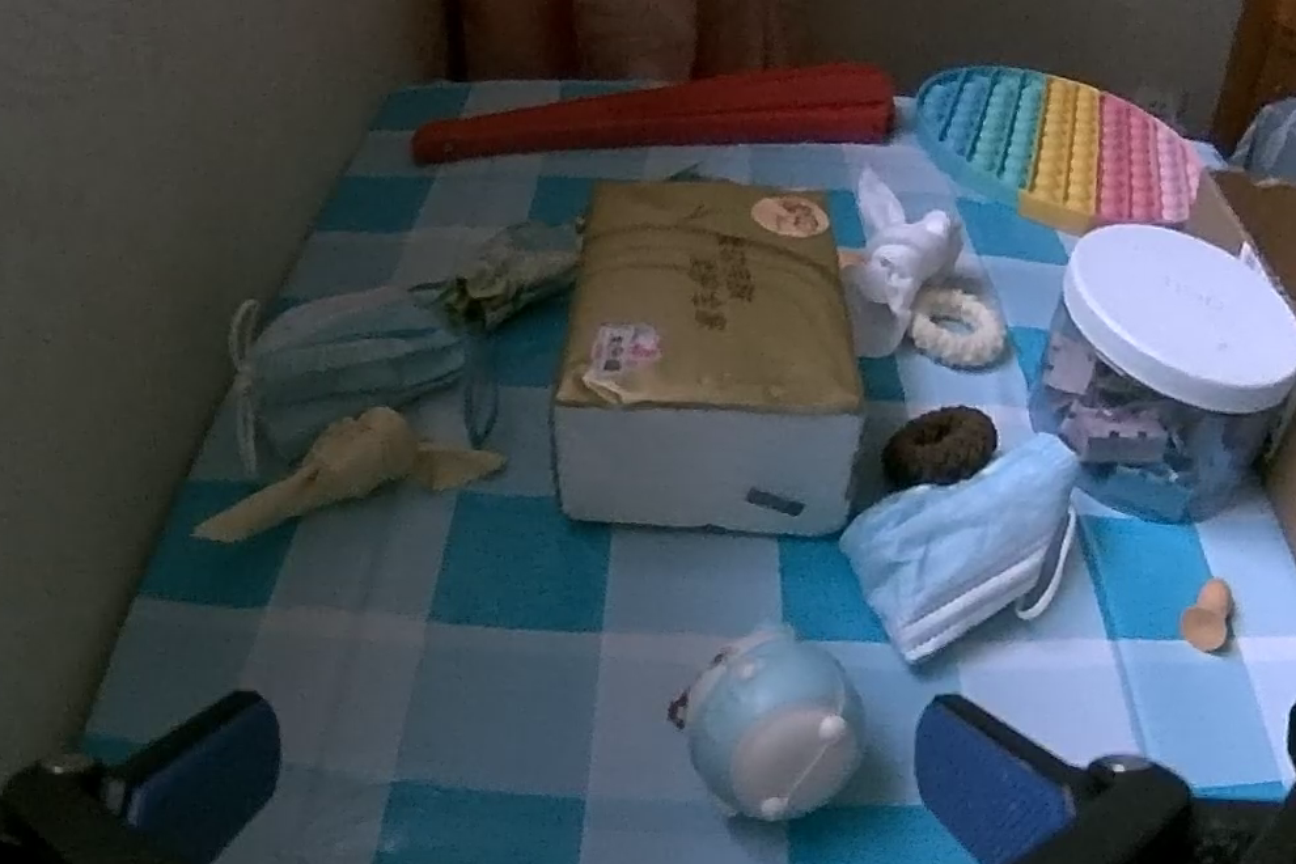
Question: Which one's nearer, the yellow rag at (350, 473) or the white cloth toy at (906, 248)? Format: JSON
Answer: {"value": "yellow rag"}

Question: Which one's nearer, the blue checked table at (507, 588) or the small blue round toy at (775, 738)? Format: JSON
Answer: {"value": "small blue round toy"}

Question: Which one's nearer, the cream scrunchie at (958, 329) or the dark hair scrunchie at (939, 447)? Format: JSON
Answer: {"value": "dark hair scrunchie"}

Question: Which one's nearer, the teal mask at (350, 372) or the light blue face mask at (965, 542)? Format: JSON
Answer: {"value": "light blue face mask"}

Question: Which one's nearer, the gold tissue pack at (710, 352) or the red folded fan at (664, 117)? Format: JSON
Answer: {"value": "gold tissue pack"}

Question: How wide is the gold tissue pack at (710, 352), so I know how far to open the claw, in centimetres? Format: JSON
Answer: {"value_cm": 9.2}

